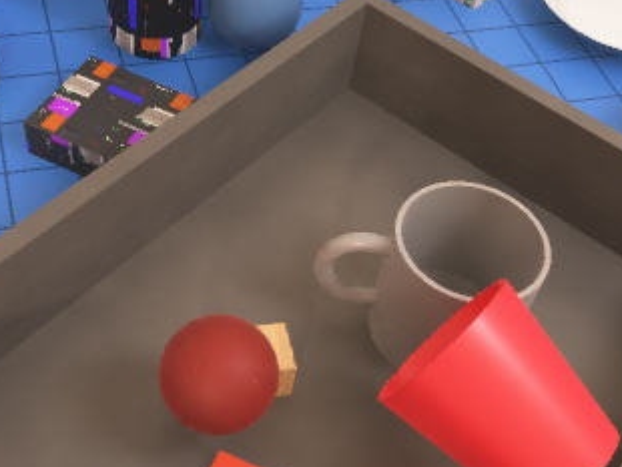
is the camera less than 90 cm away from the point at column 247, row 345

Yes

is the camera less than 26 cm away from the point at column 255, row 31

No

is the camera less than 20 cm away from the point at column 454, row 315

No

is the camera less than 22 cm away from the point at column 305, row 309

No

is the camera less than 100 cm away from the point at column 590, row 11

Yes

